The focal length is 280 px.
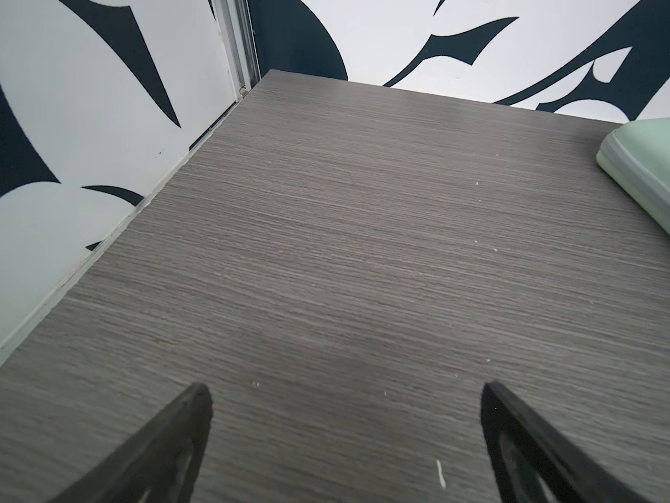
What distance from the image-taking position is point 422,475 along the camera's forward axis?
137mm

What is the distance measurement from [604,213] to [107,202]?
459 millimetres

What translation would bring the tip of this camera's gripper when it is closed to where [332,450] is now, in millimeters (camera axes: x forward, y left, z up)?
(47, 2, -44)

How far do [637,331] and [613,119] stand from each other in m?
0.35

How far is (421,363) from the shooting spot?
0.17 meters

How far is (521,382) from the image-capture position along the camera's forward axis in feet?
0.53

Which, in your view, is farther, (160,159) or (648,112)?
(648,112)

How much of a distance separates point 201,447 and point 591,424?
0.625 ft

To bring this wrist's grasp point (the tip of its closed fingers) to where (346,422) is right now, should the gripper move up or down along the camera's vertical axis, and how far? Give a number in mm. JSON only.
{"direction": "down", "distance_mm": 35}

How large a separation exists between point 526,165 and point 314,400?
0.30 meters

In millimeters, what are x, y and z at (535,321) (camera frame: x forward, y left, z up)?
(184, -132, -43)

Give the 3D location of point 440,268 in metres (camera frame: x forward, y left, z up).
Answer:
(0.208, -0.079, -0.011)

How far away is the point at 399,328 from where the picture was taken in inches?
7.09

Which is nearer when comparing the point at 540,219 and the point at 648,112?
the point at 540,219

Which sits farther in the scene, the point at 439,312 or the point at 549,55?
the point at 549,55

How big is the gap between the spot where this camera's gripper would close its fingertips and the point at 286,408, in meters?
0.07

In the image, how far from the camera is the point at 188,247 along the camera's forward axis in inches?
8.66

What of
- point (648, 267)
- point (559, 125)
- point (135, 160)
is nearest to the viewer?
point (648, 267)

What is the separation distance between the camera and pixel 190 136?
1.164 feet

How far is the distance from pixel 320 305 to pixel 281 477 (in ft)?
0.28

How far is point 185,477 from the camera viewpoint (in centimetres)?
8.5

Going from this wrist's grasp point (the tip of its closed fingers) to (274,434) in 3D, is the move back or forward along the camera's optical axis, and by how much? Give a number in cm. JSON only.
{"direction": "forward", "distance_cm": 5.1}

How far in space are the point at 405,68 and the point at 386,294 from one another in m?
0.35

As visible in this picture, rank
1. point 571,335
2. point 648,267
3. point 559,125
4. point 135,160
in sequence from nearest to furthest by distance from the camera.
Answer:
point 571,335 < point 648,267 < point 135,160 < point 559,125

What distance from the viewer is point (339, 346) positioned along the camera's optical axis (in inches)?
6.81

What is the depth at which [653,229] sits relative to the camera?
9.24 inches

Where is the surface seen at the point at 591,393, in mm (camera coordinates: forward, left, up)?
(159, -145, -75)
